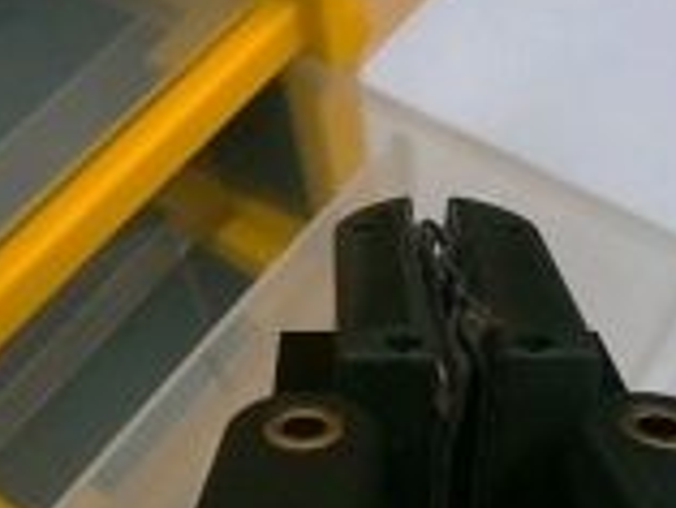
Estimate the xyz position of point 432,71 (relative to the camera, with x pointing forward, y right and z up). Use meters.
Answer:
(0.479, 0.048, 0.094)

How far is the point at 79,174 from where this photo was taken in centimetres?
17.4

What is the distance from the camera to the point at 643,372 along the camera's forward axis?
15.9 cm

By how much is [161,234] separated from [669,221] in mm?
235

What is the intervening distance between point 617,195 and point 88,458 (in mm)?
272

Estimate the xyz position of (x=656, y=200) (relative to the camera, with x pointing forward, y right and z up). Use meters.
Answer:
(0.418, 0.143, 0.024)

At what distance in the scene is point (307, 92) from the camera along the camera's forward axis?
21.5cm

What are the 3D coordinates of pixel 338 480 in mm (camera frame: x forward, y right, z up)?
(67, 0, -16)

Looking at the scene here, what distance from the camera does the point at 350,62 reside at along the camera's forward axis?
0.211 m

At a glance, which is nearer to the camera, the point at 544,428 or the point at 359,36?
the point at 544,428

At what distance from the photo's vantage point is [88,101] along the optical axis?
0.171m

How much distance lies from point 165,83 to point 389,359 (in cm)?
12.0

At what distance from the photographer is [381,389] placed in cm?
7.9

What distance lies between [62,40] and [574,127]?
0.328 meters

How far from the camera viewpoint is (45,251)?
0.551ft

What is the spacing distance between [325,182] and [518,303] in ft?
0.525

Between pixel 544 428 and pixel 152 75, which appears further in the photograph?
pixel 152 75

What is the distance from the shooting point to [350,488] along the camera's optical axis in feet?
0.217

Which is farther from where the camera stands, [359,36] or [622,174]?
[622,174]

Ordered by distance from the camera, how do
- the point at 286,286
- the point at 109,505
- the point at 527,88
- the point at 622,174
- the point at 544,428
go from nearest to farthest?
1. the point at 544,428
2. the point at 109,505
3. the point at 286,286
4. the point at 622,174
5. the point at 527,88

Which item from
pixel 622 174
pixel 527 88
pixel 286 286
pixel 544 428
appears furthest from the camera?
pixel 527 88

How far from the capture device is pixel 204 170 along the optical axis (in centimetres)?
28.0

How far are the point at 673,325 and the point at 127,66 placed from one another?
11.0cm
